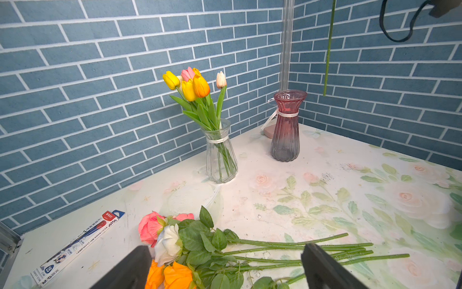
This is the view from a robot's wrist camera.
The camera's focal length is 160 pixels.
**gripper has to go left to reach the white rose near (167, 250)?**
yes

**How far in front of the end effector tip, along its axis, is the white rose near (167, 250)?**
about 0.138 m

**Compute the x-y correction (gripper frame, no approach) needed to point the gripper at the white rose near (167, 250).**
left 0.111 m, down 0.204 m

